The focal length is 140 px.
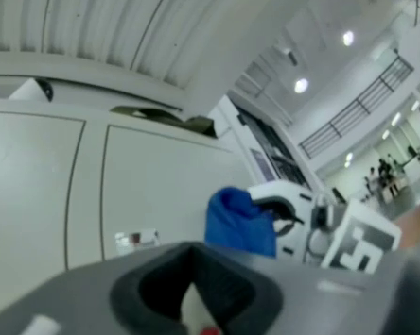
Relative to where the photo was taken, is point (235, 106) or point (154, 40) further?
point (235, 106)

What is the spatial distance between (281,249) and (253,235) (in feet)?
0.136

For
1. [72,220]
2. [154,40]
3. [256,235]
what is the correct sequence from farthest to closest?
[154,40], [256,235], [72,220]

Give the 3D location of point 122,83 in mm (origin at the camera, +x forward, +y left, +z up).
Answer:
(831, 614, 624)

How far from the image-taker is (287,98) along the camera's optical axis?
4.989 meters

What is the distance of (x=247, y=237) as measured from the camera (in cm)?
14.1

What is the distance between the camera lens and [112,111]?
198mm

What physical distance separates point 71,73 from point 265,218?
1.255m

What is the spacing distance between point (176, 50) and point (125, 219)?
1.266 metres

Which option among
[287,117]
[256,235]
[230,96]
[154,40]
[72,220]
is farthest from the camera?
[287,117]

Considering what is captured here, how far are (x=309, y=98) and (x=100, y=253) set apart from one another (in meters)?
7.335

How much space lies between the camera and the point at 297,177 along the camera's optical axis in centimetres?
382.2

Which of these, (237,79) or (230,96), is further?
(230,96)

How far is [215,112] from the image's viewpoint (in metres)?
1.713

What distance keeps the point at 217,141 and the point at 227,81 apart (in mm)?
980

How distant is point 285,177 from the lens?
3236 mm

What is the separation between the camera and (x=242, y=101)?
405.4cm

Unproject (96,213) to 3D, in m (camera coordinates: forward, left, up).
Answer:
(0.105, 0.106, -0.043)

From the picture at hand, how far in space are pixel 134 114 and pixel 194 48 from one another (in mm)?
1101

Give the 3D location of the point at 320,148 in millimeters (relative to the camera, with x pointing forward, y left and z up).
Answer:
(5219, -4524, 783)

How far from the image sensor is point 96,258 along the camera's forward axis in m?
0.085

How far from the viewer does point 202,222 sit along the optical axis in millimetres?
177

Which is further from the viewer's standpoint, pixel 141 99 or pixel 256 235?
pixel 141 99
